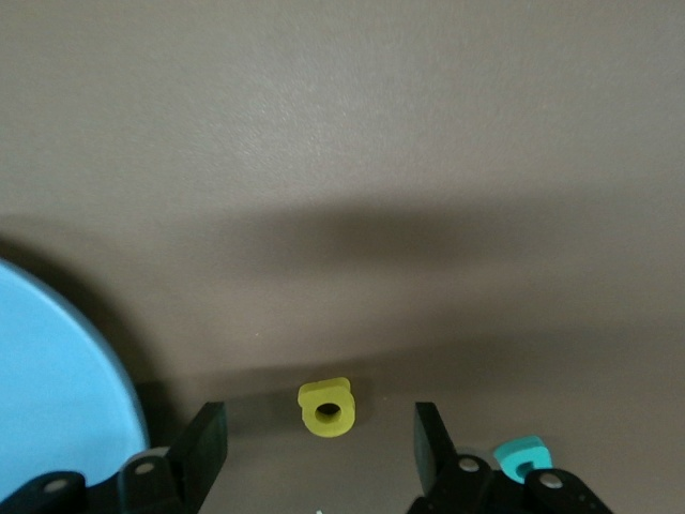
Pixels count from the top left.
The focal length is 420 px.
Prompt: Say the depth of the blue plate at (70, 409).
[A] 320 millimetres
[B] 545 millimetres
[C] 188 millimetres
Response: [C] 188 millimetres

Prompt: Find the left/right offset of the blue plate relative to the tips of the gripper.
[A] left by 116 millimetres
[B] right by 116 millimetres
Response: [A] left by 116 millimetres

